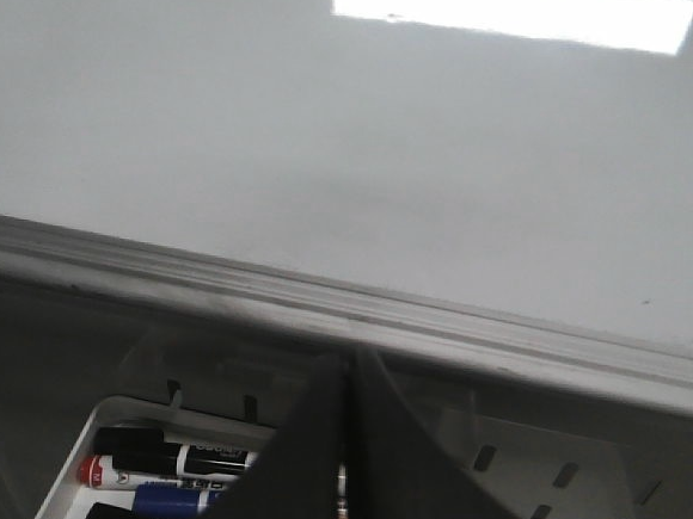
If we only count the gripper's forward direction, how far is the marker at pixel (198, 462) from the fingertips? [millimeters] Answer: 98 mm.
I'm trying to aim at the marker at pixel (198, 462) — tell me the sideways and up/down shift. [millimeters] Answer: Left by 63 mm / down by 102 mm.
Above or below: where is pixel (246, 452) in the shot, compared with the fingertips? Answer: Below.
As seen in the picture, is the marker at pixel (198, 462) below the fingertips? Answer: Yes.
